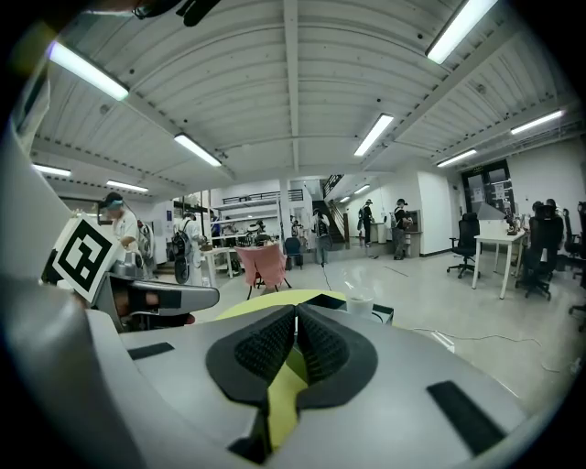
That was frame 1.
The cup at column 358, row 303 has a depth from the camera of 0.27 meters.
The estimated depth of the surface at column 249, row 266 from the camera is 1.89 meters.
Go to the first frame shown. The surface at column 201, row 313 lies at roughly 1.64 meters from the camera.
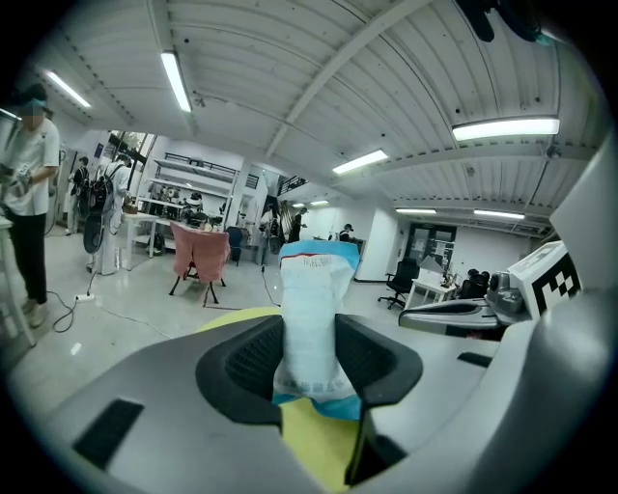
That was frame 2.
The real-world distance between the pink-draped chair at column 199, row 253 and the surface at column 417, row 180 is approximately 4.40 meters.
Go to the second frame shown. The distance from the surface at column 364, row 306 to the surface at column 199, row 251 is 2.87 meters.
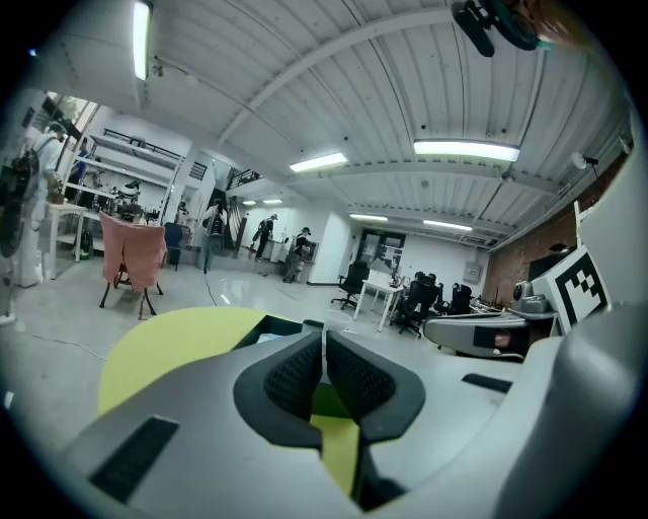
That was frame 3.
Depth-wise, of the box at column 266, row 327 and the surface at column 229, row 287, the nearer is the box at column 266, row 327.
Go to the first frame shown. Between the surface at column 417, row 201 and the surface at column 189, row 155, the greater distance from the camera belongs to the surface at column 417, row 201.
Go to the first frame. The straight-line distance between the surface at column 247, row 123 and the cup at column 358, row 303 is 2.91 meters.
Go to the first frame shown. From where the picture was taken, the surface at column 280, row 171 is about 3.95 meters away.
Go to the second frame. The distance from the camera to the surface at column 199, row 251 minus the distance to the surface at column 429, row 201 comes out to -2.16 meters.
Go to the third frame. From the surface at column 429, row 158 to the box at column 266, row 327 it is 3.08 meters.
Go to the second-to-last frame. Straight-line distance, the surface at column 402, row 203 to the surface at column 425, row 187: 1.22 meters.
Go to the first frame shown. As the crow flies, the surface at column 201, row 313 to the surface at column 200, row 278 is 0.85 meters.
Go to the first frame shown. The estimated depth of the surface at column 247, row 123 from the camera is 1.97 meters.
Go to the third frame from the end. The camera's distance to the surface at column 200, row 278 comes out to 2.27 meters.
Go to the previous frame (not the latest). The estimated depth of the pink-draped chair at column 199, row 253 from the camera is 1.33 meters.
